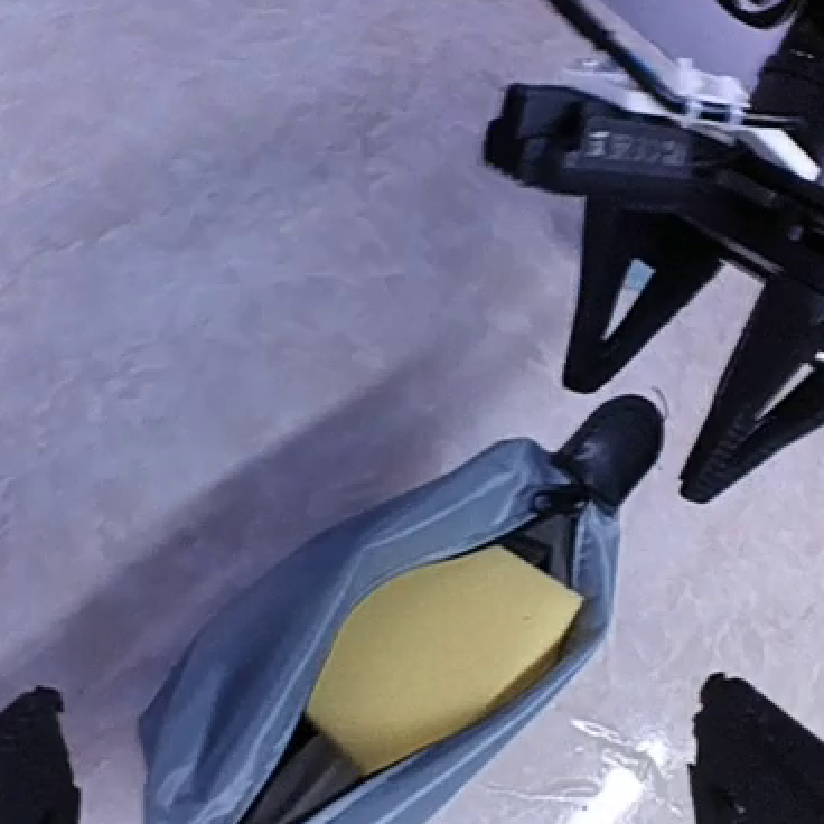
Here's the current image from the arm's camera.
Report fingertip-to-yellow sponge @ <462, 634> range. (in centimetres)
14.2 centimetres
